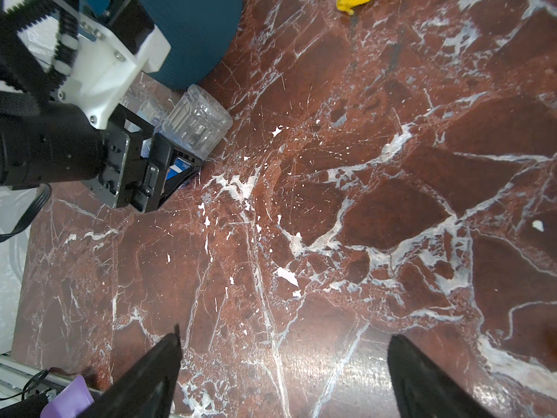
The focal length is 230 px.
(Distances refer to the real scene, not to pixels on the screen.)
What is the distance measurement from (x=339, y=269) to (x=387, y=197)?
0.08 metres

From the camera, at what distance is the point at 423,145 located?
20.7cm

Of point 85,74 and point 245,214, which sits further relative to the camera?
point 245,214

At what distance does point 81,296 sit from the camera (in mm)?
432

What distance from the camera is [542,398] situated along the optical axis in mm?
150

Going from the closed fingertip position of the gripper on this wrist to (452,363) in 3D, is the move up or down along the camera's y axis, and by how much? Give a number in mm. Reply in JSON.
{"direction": "down", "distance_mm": 58}

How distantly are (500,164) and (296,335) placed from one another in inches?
8.73

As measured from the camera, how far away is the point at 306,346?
227 mm

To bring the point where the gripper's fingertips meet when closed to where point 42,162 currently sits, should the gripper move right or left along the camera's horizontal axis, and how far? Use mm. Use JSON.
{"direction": "left", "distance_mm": 161}

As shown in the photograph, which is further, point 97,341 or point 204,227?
point 97,341

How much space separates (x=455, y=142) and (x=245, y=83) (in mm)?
255

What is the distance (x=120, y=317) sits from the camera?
369 mm

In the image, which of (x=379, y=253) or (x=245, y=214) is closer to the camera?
(x=379, y=253)

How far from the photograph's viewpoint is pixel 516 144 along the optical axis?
0.18 meters

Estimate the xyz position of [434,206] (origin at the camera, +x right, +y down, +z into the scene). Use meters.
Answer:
(0.131, -0.002, 0.195)

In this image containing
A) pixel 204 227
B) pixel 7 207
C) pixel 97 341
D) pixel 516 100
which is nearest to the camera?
pixel 516 100

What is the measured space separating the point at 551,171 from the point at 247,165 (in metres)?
0.27

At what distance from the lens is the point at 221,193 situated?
31.0cm

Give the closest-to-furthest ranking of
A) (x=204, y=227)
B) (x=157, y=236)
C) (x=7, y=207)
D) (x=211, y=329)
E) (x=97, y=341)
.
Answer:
(x=211, y=329) → (x=204, y=227) → (x=157, y=236) → (x=97, y=341) → (x=7, y=207)

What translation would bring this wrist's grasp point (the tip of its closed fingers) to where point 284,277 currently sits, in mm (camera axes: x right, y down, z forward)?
(6, 18, 155)

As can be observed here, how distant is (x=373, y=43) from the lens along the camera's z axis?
0.24 meters

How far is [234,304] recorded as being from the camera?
273mm

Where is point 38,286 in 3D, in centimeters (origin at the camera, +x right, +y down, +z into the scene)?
(-52.7, 15.9, 52.1)

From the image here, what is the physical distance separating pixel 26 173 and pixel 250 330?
8.82 inches

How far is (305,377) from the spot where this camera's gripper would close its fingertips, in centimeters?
16.4

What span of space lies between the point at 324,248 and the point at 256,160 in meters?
0.13

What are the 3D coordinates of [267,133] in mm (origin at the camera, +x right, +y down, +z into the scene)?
(-13, -87, 290)
